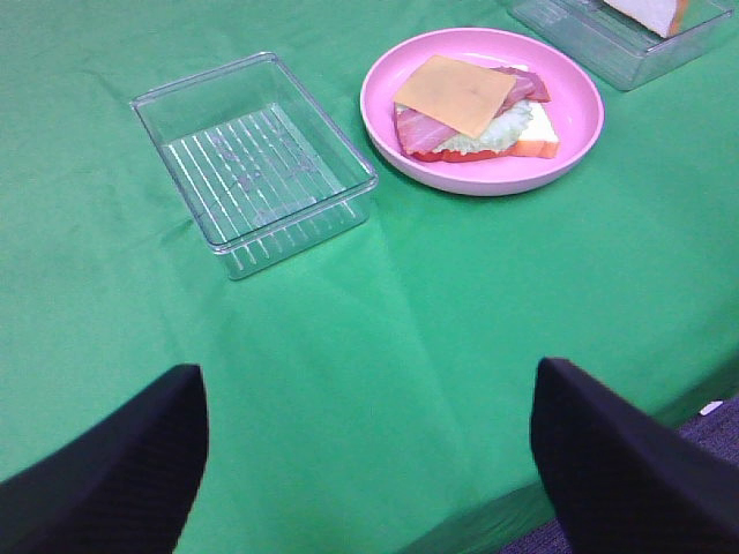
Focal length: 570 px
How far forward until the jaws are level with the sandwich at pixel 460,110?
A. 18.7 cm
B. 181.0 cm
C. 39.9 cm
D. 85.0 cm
C
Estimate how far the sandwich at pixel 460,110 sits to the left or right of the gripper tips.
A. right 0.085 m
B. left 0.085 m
A
